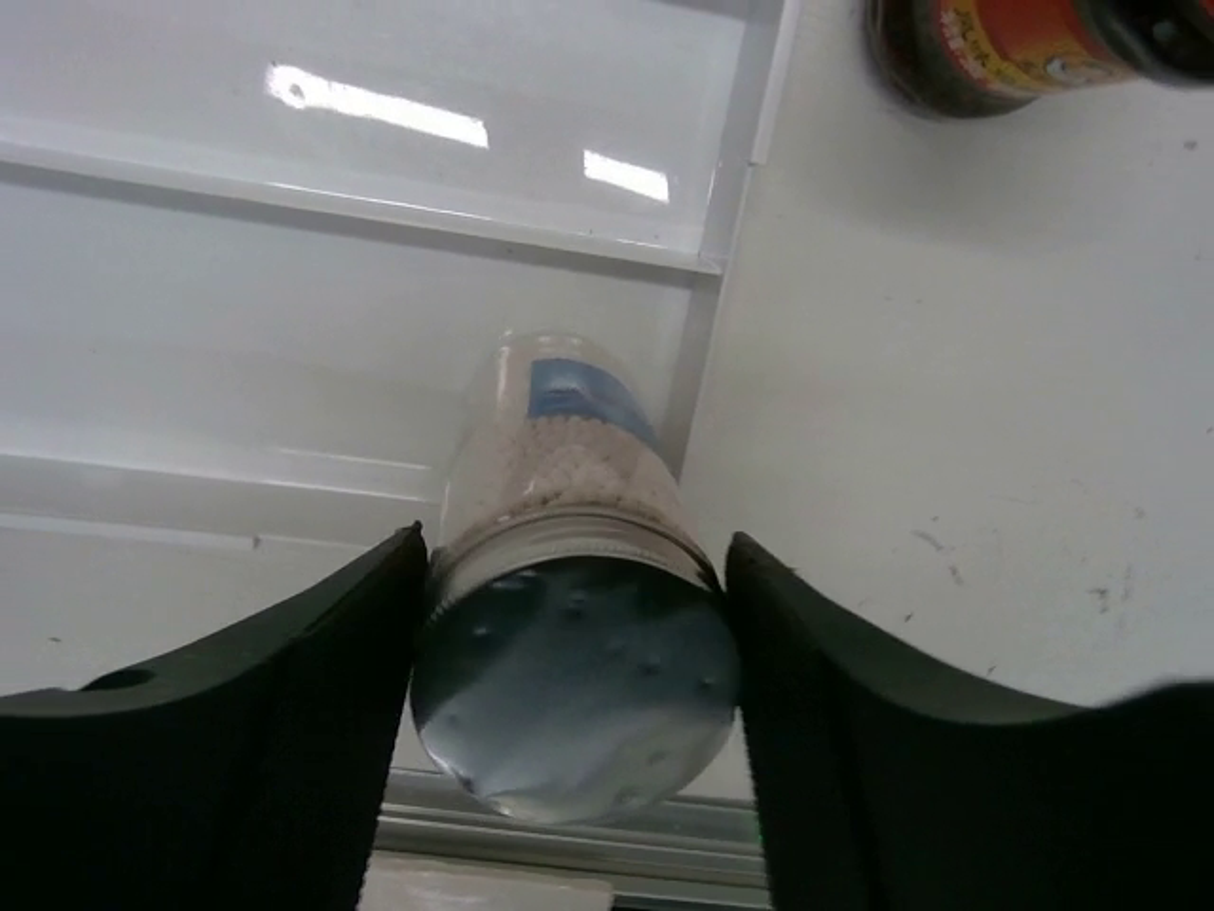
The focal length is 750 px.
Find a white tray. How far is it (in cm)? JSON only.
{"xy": [285, 209], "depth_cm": 22.9}
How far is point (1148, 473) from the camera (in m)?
0.293
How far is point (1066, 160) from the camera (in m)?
0.246
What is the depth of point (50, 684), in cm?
29.4
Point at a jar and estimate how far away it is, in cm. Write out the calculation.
Pixel: (575, 687)
Edges: (435, 557), (717, 608)
Size in pixels = √((717 − 435)² + (608 − 557)²) = 287 px
Real size ≈ 5.0 cm
Depth = focal length × real size ÷ size in pixels = 750 × 5.0 ÷ 287 = 13.1 cm
